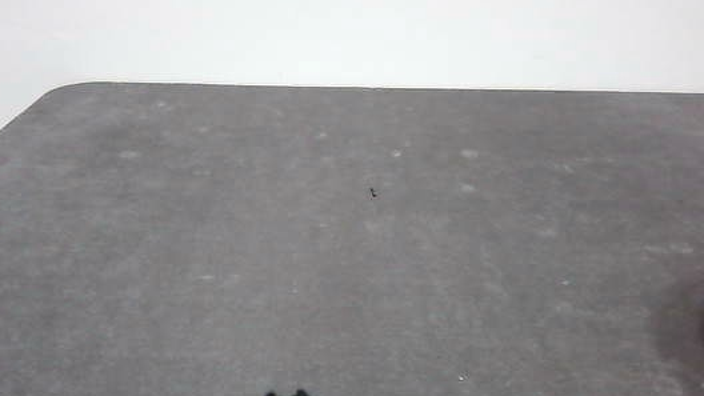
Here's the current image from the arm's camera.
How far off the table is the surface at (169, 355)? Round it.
It's 0 centimeters up.

